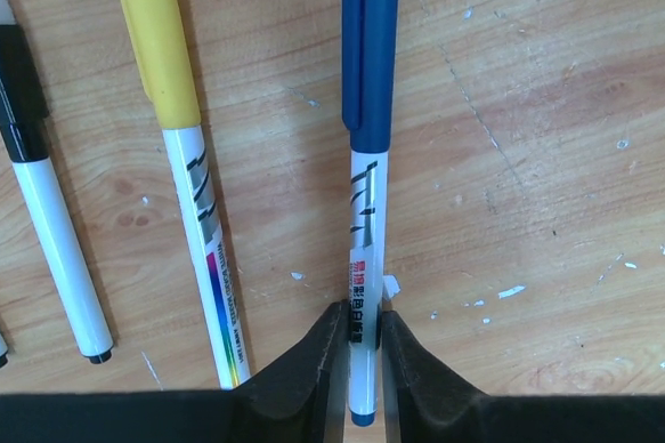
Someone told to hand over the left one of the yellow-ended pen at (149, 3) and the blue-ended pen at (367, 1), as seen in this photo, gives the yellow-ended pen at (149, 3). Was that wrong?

no

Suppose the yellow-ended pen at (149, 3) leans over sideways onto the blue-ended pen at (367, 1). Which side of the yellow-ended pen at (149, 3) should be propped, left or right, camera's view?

right

